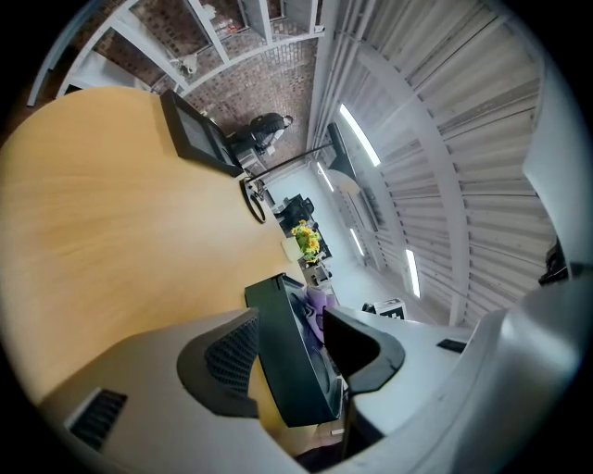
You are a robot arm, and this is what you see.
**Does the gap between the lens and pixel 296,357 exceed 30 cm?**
no

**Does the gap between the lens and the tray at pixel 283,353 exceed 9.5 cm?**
yes

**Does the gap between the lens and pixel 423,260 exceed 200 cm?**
yes

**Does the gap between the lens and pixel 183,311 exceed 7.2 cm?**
yes

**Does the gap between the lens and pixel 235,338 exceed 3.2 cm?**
yes

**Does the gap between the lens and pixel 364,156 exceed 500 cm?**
no

